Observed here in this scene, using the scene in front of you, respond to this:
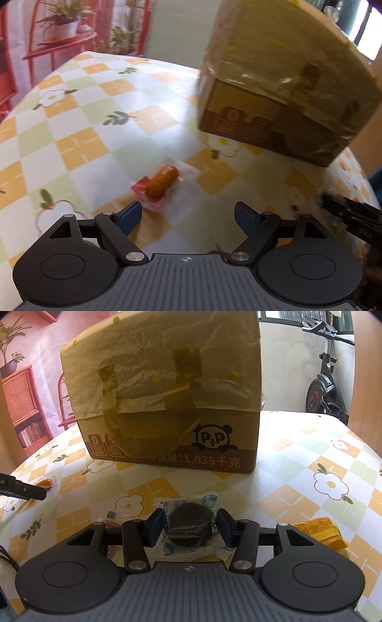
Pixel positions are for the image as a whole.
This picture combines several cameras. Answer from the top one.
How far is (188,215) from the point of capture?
0.557ft

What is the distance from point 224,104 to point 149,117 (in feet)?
0.35

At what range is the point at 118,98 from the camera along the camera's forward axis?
0.851 ft

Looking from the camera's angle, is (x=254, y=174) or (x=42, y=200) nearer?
(x=42, y=200)

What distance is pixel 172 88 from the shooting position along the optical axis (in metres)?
0.32

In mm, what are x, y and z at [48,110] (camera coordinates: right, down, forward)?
(-220, -80, 205)

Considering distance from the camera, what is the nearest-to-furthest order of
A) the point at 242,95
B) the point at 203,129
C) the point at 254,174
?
the point at 242,95 → the point at 254,174 → the point at 203,129

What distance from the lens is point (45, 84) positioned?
0.803ft

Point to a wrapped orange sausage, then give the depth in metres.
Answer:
[162,183], 0.166 metres

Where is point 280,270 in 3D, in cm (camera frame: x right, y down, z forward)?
(3.2, 3.8, 4.8)

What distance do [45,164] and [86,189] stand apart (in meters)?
0.07

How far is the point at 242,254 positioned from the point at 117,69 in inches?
15.62

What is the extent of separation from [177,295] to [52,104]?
309 millimetres

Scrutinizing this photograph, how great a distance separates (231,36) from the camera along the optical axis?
149 millimetres

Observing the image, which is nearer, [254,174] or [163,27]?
[254,174]

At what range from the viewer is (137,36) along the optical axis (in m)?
1.01

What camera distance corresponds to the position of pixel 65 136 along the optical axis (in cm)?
18.7

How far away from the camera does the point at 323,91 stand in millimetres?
174
